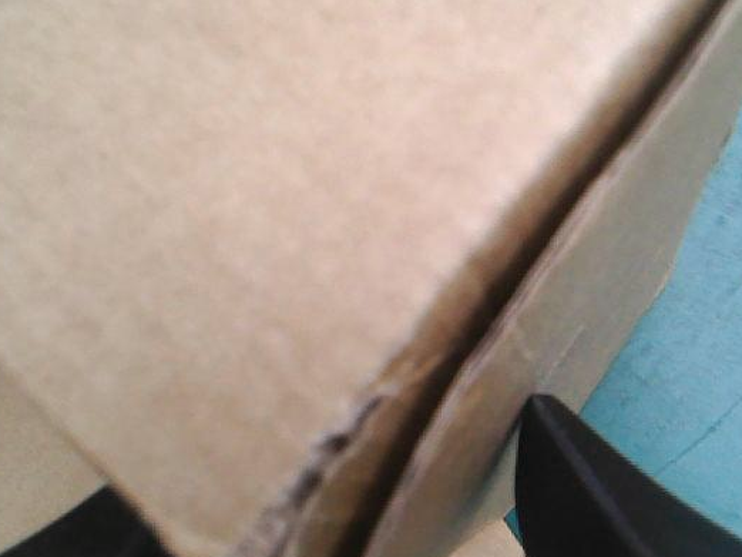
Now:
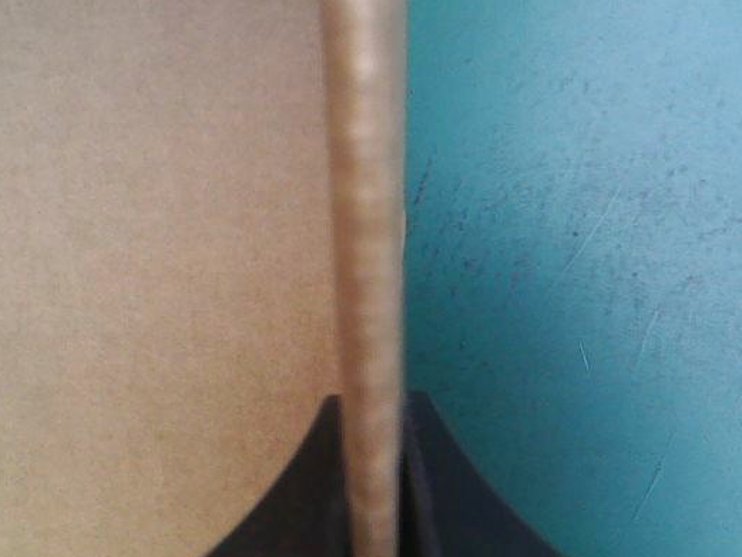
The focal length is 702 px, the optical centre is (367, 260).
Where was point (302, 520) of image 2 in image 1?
on the gripper
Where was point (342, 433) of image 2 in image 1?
on the gripper
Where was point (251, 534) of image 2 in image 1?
on the gripper
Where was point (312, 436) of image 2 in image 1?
on the gripper
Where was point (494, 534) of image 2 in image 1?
on the gripper
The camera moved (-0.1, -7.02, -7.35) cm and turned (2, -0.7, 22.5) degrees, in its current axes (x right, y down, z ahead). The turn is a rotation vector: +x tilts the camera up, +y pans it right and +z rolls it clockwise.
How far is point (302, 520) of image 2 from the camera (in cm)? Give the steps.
Same point in image 1: it moves with the camera, so can't triangulate
Depth ≈ 8.0 cm
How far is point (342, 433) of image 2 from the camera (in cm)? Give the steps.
Same point in image 1: it moves with the camera, so can't triangulate
Depth ≈ 10.1 cm
